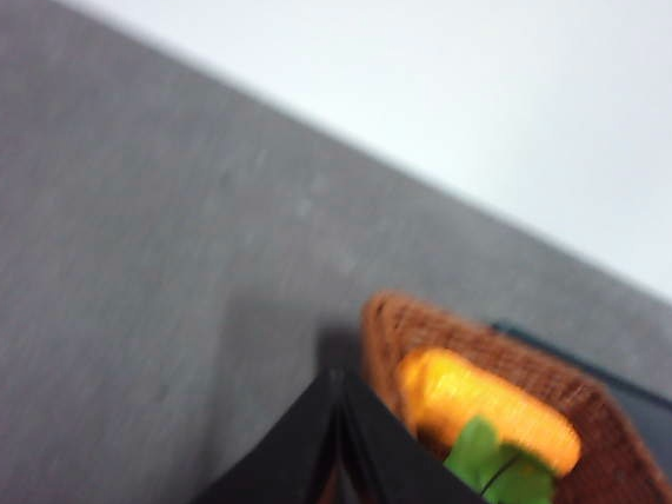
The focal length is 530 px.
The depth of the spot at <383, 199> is 64 cm.
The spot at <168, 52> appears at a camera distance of 67 cm.
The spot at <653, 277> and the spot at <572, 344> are 47 cm apart.
